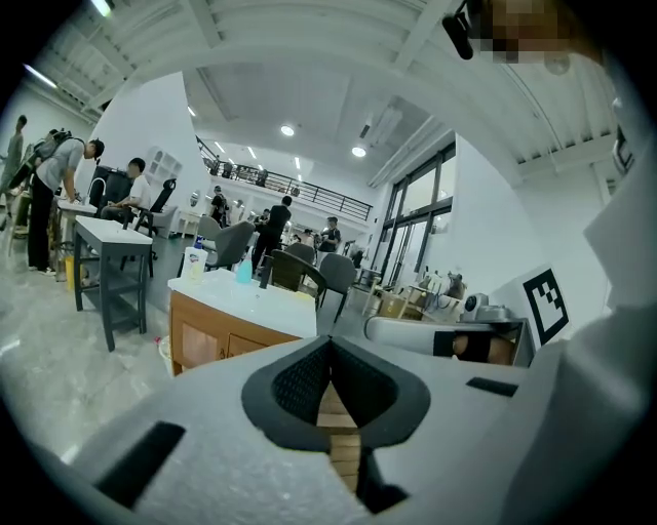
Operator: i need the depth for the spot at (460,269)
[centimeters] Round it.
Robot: 193
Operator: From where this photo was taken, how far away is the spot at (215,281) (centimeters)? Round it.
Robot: 63
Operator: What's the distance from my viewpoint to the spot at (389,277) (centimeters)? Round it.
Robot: 432
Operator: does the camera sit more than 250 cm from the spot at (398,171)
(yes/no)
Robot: yes
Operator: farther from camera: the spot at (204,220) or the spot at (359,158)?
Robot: spot at (359,158)
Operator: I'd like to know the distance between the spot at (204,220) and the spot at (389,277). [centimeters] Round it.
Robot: 440
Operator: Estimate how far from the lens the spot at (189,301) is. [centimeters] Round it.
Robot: 45
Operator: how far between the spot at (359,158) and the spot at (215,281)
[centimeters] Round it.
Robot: 659
